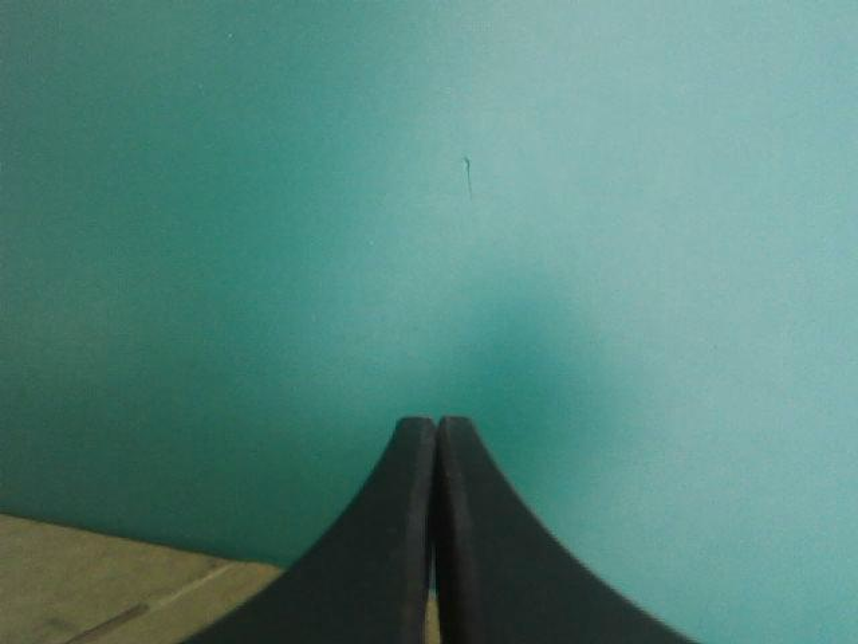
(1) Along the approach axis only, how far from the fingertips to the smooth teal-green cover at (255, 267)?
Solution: Measured along the approach axis, the fingertips are short of the smooth teal-green cover at (255, 267) by 14.1 centimeters.
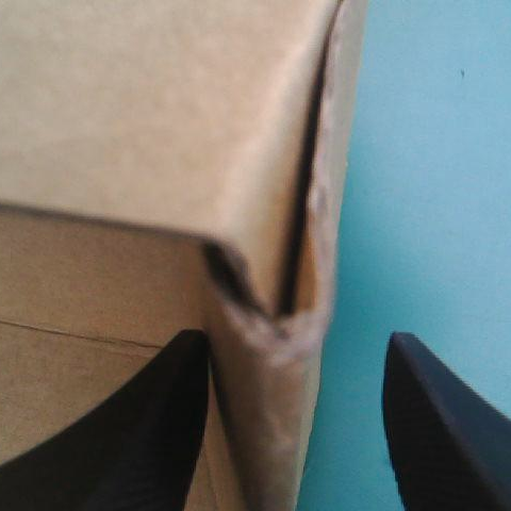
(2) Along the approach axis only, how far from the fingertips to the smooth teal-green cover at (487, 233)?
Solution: Measured along the approach axis, the fingertips are short of the smooth teal-green cover at (487, 233) by 11.2 centimeters.
